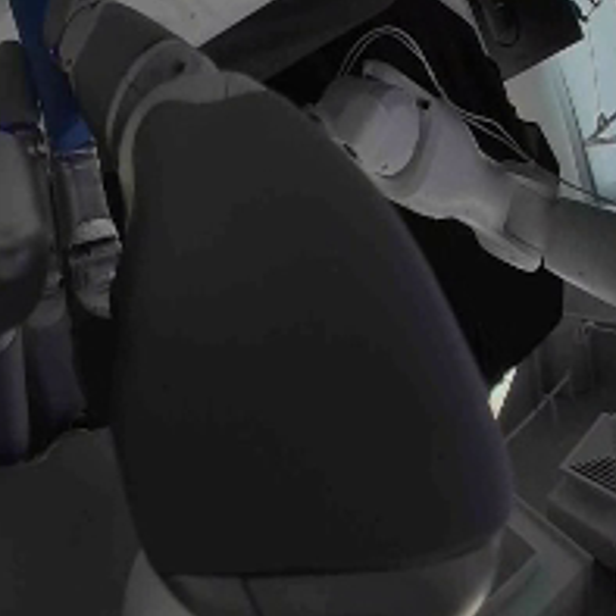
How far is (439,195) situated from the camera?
49.4 centimetres

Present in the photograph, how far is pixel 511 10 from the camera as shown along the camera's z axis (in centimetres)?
147.6

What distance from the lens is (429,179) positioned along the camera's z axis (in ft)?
1.556

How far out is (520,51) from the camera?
1539 millimetres

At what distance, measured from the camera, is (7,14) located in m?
0.118

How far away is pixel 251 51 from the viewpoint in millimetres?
454

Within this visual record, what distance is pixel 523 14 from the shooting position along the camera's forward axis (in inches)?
57.22

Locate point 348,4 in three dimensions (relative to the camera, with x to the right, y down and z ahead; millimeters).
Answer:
(70, -309, 502)

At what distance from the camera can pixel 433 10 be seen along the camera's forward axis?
1.341 meters

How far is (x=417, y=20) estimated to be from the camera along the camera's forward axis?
130.3 cm
